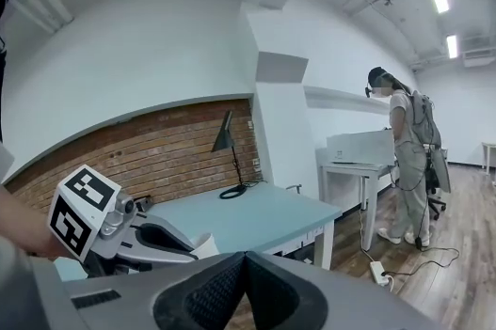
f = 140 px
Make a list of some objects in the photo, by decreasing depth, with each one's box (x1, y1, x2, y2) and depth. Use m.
1. white box: [327, 130, 394, 165]; 0.857 m
2. black desk lamp: [212, 111, 247, 199]; 0.790 m

